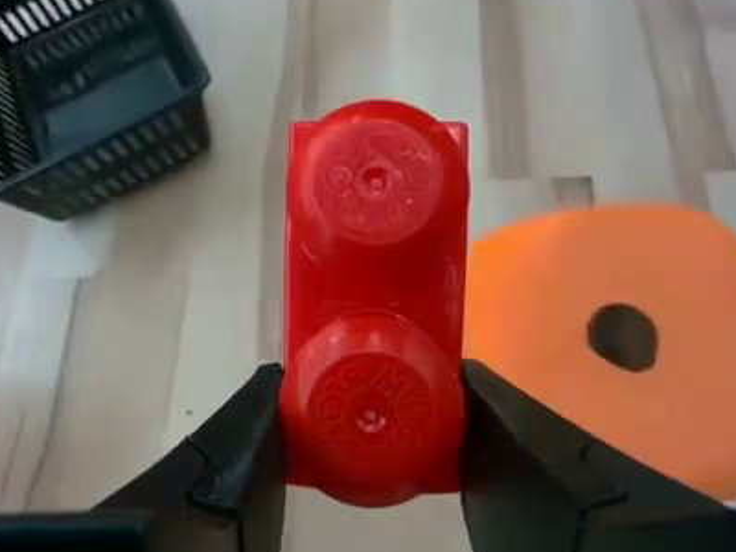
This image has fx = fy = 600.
Depth to the spot at pixel (260, 383), please. No need to be exact. Answer: Its depth is about 4 in.
Ranking the spot at pixel (506, 210) and the spot at pixel (549, 8) by distance from the camera, which comes out farther? Answer: The spot at pixel (549, 8), by depth.
how far away is the spot at pixel (30, 361) from the camera in this shot
No need to be exact. Answer: Estimated at 10 in.
Looking at this photo, what's the depth of the spot at pixel (85, 374)? No need to be exact. Answer: The spot at pixel (85, 374) sits about 10 in away.
